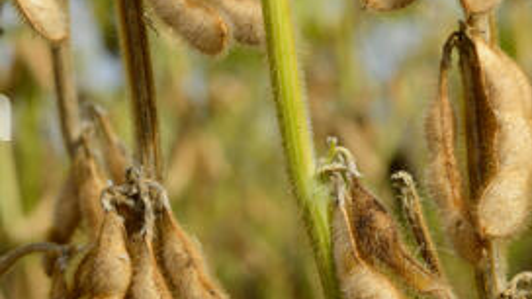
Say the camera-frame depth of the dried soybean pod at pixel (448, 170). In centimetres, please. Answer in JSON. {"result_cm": 45.0}
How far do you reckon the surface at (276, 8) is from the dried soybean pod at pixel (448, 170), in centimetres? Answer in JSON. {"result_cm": 5.3}
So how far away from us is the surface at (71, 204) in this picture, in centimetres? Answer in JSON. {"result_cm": 50.8}
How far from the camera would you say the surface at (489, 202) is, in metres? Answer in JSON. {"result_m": 0.438}
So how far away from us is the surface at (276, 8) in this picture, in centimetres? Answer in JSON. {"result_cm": 43.9}
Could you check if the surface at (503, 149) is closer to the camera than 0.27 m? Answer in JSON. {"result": false}
